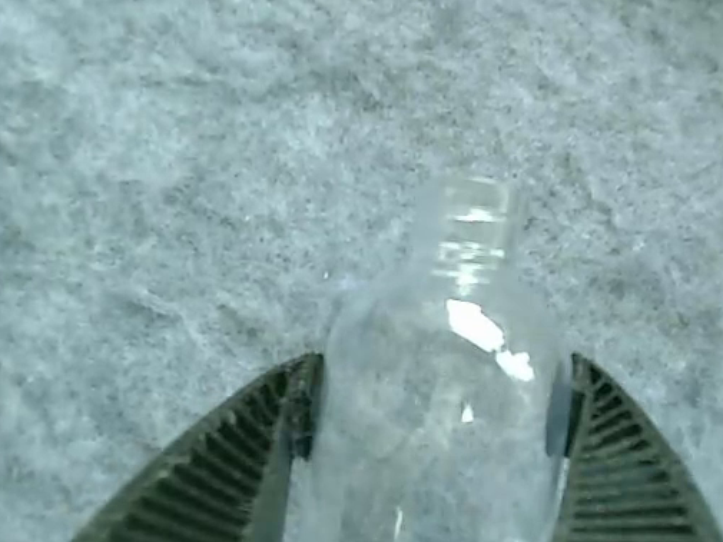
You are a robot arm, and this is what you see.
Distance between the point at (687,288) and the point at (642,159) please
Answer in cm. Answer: 4 cm
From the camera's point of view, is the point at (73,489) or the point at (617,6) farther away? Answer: the point at (617,6)
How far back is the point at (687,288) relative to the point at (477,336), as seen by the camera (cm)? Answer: 3 cm
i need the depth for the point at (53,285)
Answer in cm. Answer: 16 cm
